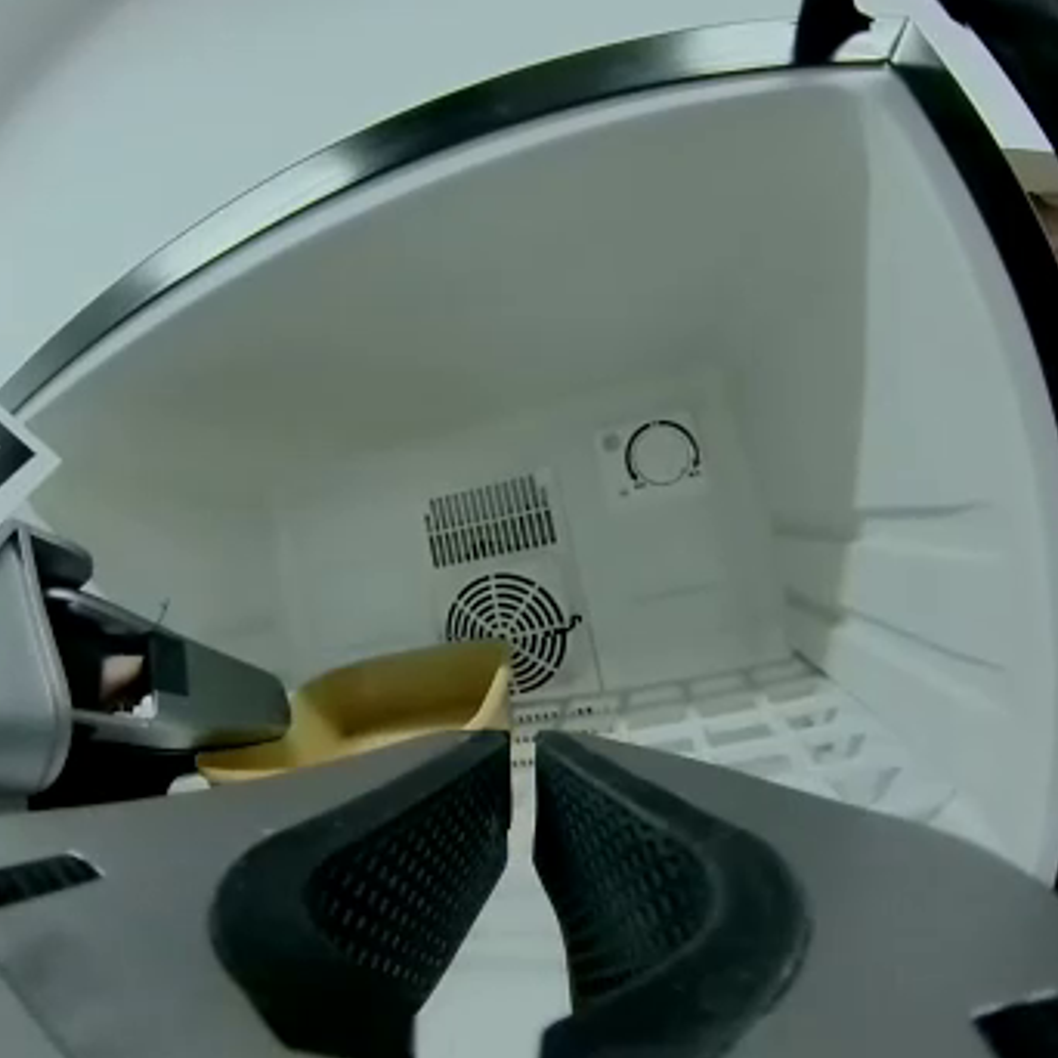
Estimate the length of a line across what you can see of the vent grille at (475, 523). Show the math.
True span ≈ 9.0 cm
Endpoints: (428, 534), (549, 508)
Span in the image = √((549 - 428)² + (534 - 508)²) = 124 px
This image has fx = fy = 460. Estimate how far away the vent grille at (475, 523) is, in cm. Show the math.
Depth = focal length · true span / span in the image = 460 · 9.0 / 124 = 33.4 cm
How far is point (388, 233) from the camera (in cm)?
11.6
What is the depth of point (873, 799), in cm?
12.1
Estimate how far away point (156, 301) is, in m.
0.124
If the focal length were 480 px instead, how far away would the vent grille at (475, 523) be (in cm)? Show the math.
Depth = focal length · true span / span in the image = 480 · 9.0 / 124 = 34.8 cm
